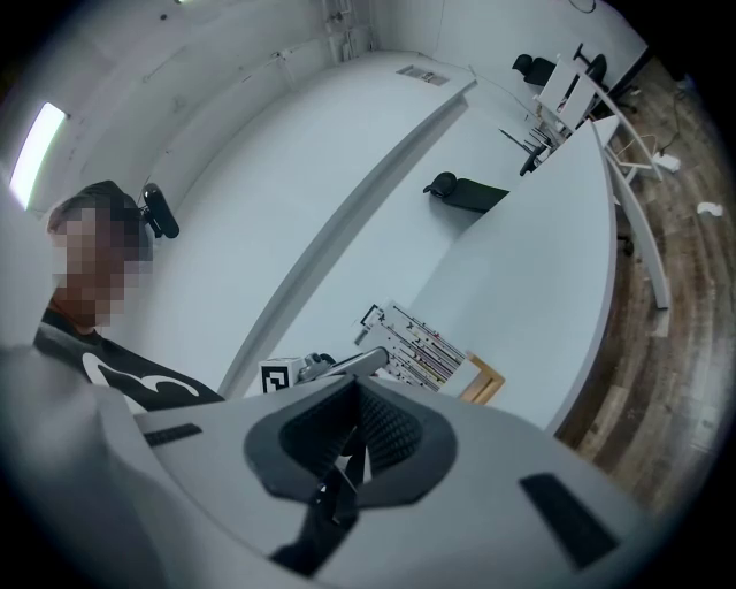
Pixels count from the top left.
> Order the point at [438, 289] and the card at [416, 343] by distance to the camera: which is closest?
the card at [416, 343]
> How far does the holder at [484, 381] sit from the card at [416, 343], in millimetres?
approx. 103 millimetres
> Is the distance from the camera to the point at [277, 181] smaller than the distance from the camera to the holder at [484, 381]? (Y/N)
N
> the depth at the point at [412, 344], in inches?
approx. 8.8 inches
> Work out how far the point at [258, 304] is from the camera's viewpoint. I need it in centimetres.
approx. 99.1 centimetres
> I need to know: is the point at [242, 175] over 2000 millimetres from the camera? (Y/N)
N
